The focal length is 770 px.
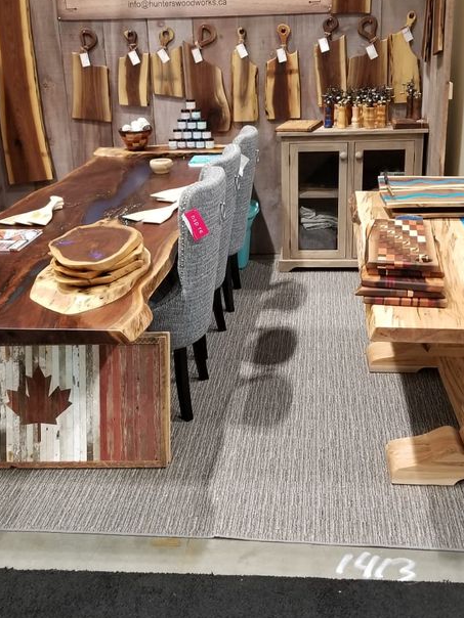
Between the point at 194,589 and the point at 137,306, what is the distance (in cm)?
73

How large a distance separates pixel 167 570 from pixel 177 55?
308 centimetres

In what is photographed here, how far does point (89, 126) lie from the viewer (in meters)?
4.46

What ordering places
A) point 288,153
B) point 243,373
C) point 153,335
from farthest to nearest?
1. point 288,153
2. point 243,373
3. point 153,335

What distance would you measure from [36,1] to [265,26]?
4.23ft

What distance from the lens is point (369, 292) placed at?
6.29ft

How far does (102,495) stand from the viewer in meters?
2.34

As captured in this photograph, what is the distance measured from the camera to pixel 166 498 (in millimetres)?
2312

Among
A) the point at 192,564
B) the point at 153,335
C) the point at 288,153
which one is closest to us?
the point at 192,564

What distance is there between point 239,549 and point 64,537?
19.4 inches

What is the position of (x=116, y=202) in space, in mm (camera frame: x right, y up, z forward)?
(-455, 420, 3012)

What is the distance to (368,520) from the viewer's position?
2.19m

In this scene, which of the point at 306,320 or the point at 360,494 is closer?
the point at 360,494

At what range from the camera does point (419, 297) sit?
1.88 metres

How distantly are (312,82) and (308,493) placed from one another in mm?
2669

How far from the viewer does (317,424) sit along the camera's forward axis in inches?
106

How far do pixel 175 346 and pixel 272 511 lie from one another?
630 mm

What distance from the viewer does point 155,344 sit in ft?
7.94

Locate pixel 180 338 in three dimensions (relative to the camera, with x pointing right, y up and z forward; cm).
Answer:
(-17, -10, 253)

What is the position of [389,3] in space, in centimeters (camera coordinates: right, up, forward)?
(83, 162, 408)

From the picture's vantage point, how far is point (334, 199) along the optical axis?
4.15 m

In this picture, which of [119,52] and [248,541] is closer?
[248,541]

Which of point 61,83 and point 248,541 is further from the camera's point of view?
point 61,83
